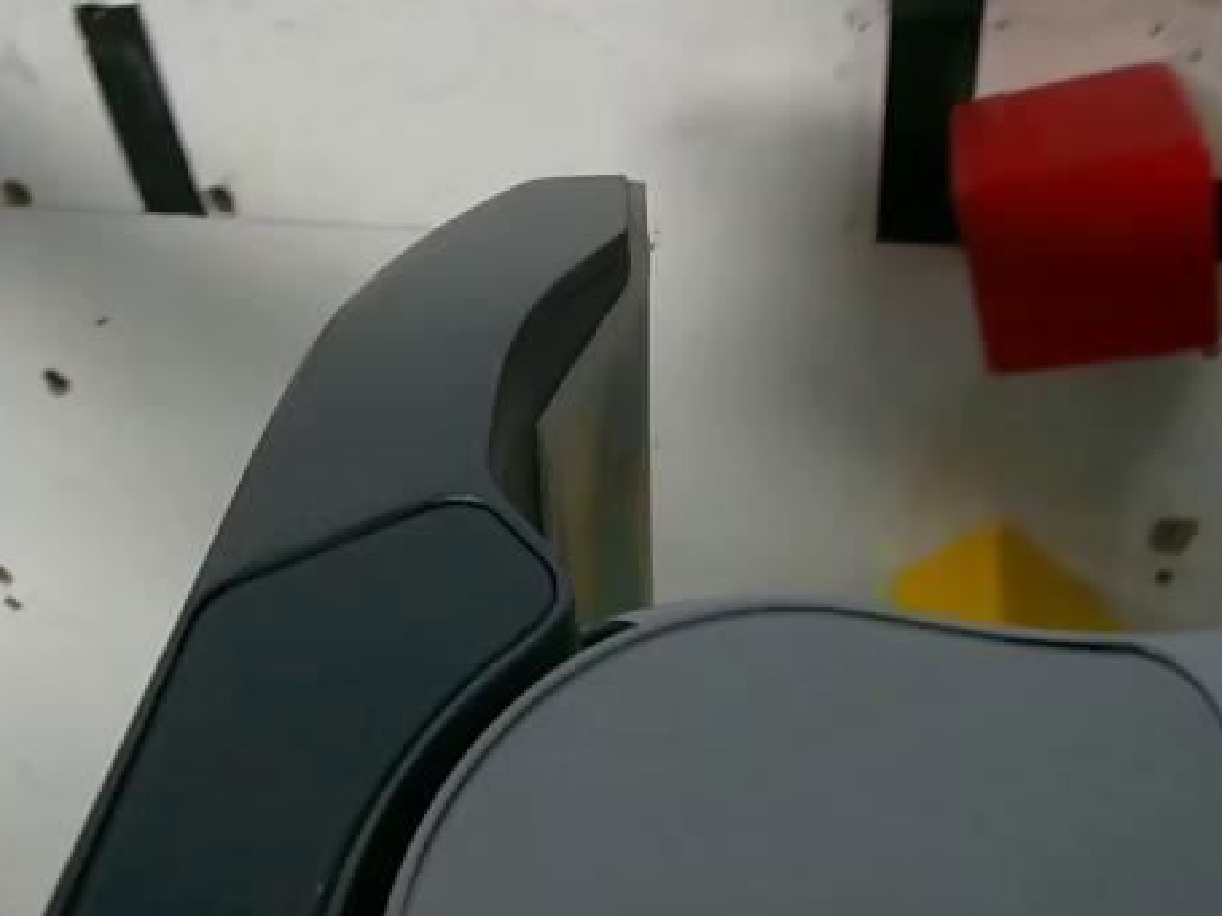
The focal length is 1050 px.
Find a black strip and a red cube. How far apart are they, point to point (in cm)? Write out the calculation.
Black strip: pixel (114, 30), depth: about 24.5 cm
Red cube: pixel (1086, 192), depth: about 17.2 cm
Offset in the image plane: about 20.1 cm
Depth offset = 24.5 - 17.2 = 7.3 cm
Distance = sqrt(offset in the image plane^2 + depth offset^2) = sqrt(20.1^2 + 7.3^2) = 21.4 cm
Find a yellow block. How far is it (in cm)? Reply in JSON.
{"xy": [989, 576], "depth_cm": 25.5}
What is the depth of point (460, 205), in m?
0.249
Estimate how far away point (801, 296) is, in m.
0.239
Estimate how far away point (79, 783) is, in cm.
48.1
